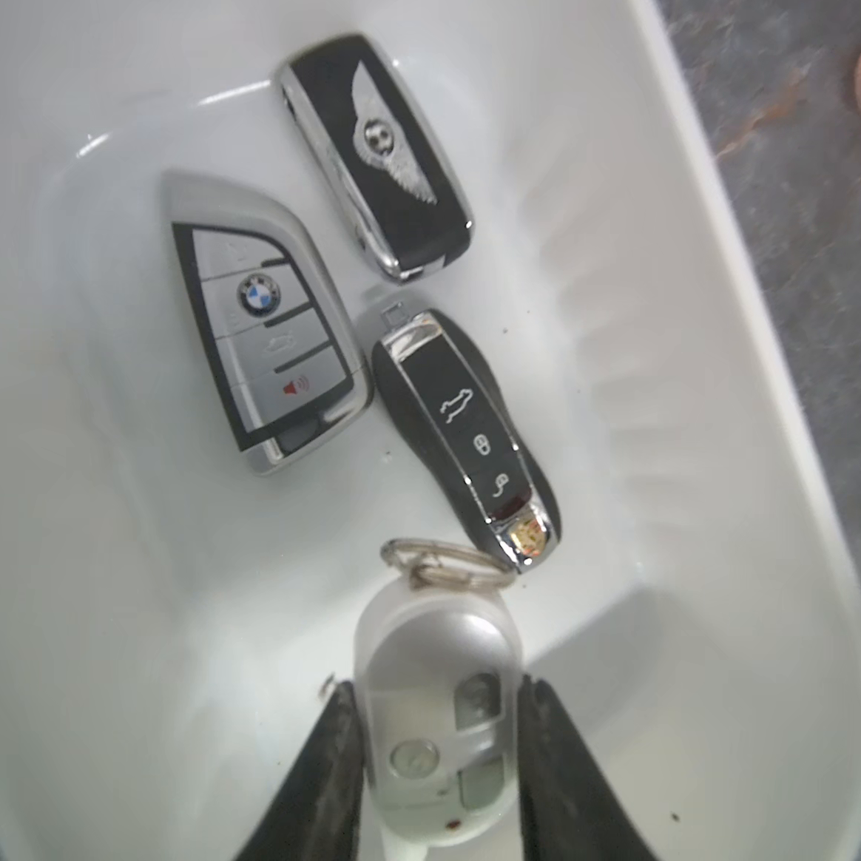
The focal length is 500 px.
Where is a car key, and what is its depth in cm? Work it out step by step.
Position in the image: (378, 153)
Edge pixels: (329, 182), (428, 130)
Span in the image = √((428 − 329)² + (182 − 130)²) = 112 px
Physical span ≈ 3.2 cm
Distance = focal length × physical span / span in the image = 500 × 3.2 / 112 = 14.3 cm
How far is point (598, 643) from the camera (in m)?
0.165
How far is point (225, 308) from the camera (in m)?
0.132
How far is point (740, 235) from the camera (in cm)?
18.9
